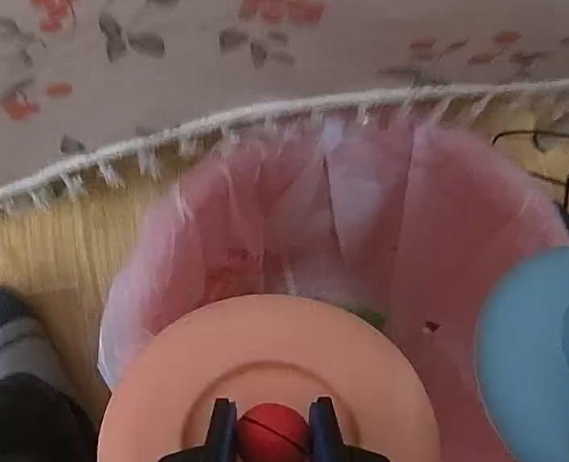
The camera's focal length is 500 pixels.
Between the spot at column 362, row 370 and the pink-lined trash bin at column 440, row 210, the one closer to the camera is the spot at column 362, row 370.
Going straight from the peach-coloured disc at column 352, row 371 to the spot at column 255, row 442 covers 0.04m.
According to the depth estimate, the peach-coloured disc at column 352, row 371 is 0.13m from the camera.
